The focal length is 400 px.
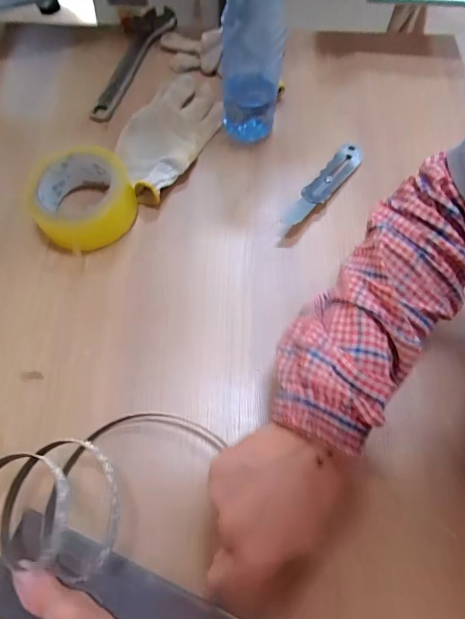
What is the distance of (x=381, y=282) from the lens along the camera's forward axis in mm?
296

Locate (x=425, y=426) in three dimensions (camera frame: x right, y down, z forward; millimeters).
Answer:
(178, 108, 369)

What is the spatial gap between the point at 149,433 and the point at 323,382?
168 millimetres

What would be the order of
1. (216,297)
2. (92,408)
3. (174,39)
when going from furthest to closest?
(174,39)
(216,297)
(92,408)

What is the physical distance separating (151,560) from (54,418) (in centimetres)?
15.5

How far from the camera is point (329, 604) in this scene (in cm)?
30.2

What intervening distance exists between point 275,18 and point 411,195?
0.296 m

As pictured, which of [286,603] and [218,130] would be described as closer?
[286,603]

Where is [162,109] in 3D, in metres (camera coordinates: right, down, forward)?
(-0.084, -0.239, 0.480)

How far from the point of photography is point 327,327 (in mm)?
313

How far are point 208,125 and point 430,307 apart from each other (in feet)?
1.161

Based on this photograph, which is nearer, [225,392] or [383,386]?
[383,386]

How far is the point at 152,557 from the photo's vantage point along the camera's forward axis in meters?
0.310

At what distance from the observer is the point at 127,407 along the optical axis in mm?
398

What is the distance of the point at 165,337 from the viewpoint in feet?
1.373

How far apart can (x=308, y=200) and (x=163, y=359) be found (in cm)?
23.8

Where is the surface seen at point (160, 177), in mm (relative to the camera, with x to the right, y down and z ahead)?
(-83, -151, 458)

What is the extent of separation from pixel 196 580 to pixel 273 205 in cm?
39.1

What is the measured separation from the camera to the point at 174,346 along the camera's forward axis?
0.417 meters

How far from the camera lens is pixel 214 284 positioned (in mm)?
442

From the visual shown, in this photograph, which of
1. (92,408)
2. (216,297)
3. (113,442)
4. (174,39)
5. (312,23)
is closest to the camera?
(113,442)

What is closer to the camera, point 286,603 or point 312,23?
point 286,603

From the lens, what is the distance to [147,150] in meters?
0.467
